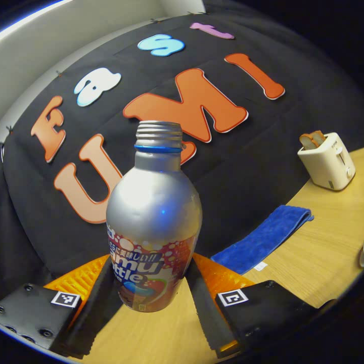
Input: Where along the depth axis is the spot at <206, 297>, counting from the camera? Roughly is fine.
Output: around 7 centimetres
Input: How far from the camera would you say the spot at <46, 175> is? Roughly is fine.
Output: around 49 centimetres
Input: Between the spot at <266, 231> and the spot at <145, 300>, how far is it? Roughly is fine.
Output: around 45 centimetres
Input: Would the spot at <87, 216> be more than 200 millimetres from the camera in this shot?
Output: yes
